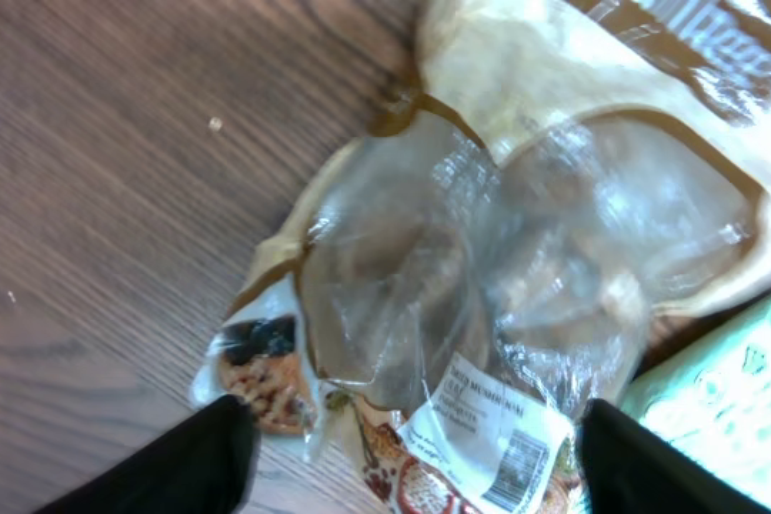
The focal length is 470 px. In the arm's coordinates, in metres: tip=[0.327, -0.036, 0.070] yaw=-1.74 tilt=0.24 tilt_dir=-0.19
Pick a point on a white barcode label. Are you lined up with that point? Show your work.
White barcode label: pixel (503, 430)
Where the gripper would land: (406, 388)
Offset right in the picture ≈ 0.023 m
Offset up in the picture ≈ -0.010 m
Picture right, in the arm's axes = (cos(yaw), sin(yaw)) = (cos(-1.74), sin(-1.74)) = (-0.168, -0.986)
Picture up, in the arm's axes = (-sin(yaw), cos(yaw)) = (0.986, -0.168)
Move = offset right × picture right + offset up × picture up = 0.023 × (-0.168, -0.986) + (-0.010) × (0.986, -0.168) = (-0.014, -0.021) m
New position = tip + move = (0.327, -0.036) + (-0.014, -0.021) = (0.313, -0.057) m
Distance to move = √((-0.014)² + (-0.021)²) = 0.025 m
Lined up (within 0.02 m)? 0.025 ≥ 0.02, so no
